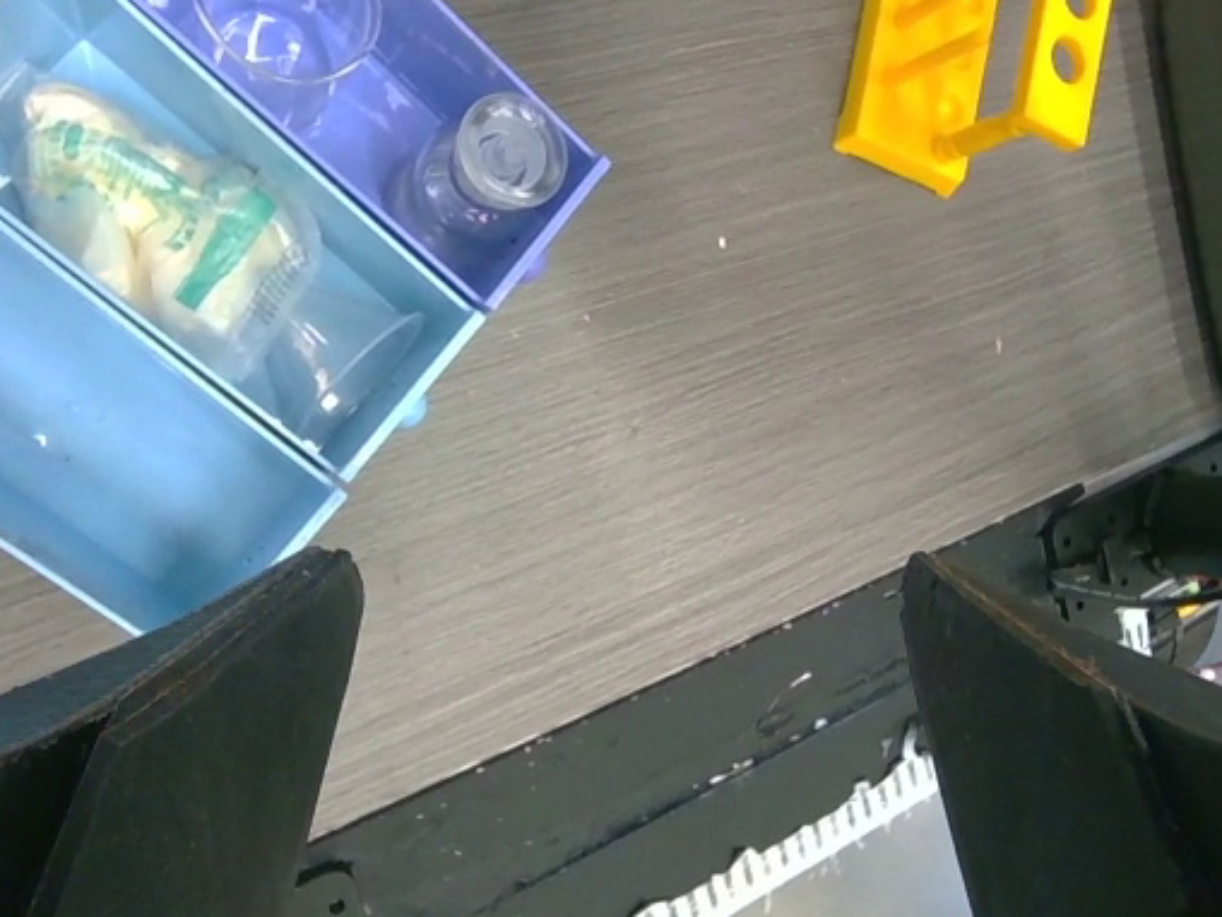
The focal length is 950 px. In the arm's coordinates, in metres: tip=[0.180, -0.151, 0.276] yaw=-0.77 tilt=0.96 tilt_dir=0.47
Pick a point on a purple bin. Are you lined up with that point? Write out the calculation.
Purple bin: pixel (424, 71)
Where the gripper would land if it went straight down: (359, 498)
Error right in the image ≈ 0.019 m
Error up in the image ≈ 0.167 m
Image right, in the arm's axes = (cos(yaw), sin(yaw)) = (cos(-0.77), sin(-0.77)) = (0.718, -0.696)
Image up, in the arm's axes = (-sin(yaw), cos(yaw)) = (0.696, 0.718)
Move = error right × image right + error up × image up = 0.019 × (0.718, -0.696) + 0.167 × (0.696, 0.718) = (0.130, 0.107) m
New position = tip + move = (0.180, -0.151) + (0.130, 0.107) = (0.310, -0.044) m
Distance to move = √(0.130² + 0.107²) = 0.168 m
Lined up (within 0.02 m)? 0.168 ≥ 0.02, so no
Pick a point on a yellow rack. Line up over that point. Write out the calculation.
Yellow rack: pixel (912, 121)
Where the gripper would land if it went straight down: (359, 498)
Error right in the image ≈ 0.272 m
Error up in the image ≈ 0.190 m
Image right, in the arm's axes = (cos(yaw), sin(yaw)) = (cos(-0.77), sin(-0.77)) = (0.718, -0.696)
Image up, in the arm's axes = (-sin(yaw), cos(yaw)) = (0.696, 0.718)
Move = error right × image right + error up × image up = 0.272 × (0.718, -0.696) + 0.190 × (0.696, 0.718) = (0.328, -0.053) m
New position = tip + move = (0.180, -0.151) + (0.328, -0.053) = (0.508, -0.204) m
Distance to move = √(0.328² + (-0.053)²) = 0.332 m
Lined up to begin with (within 0.02 m)? 0.332 ≥ 0.02, so no
